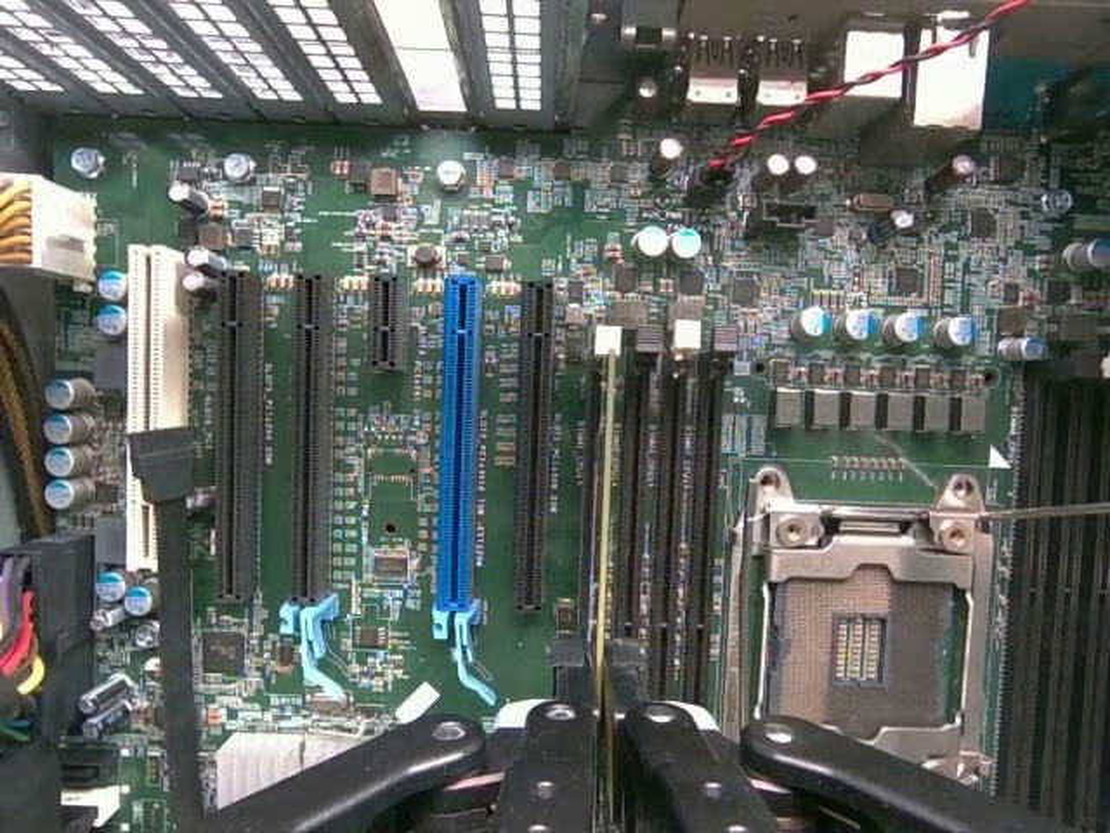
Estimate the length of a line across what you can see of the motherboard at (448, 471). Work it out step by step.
Real size ≈ 26.7 cm
Opposite edges: (81, 475), (1016, 466)
Size in the image = √((1016 - 81)² + (475 - 466)²) = 935 px
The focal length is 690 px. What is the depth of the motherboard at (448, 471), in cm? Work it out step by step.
Depth = focal length × real size / size in the image = 690 × 26.7 / 935 = 19.7 cm
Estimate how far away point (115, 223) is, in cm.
18.8
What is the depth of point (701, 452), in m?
0.19
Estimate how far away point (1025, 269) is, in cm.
19.2
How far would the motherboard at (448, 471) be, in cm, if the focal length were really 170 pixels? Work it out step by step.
Depth = focal length × real size / size in the image = 170 × 26.7 / 935 = 4.9 cm
